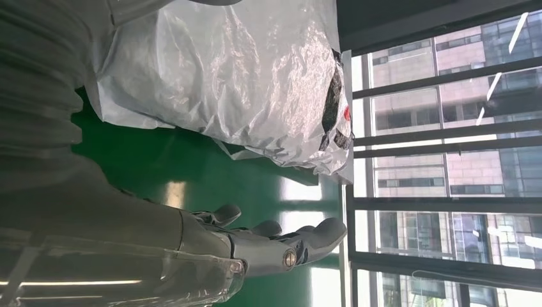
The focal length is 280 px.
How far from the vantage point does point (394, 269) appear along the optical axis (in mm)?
2188

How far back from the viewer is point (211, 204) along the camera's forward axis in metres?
0.307

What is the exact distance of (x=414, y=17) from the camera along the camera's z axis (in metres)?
0.341

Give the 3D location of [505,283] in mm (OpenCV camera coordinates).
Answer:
(1624, 867, 1879)

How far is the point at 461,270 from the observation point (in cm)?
201.7

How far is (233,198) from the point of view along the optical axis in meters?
0.338

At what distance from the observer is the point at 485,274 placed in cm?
194.8

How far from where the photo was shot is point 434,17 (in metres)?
0.342

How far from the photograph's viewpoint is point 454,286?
2.068 m

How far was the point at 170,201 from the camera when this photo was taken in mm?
260
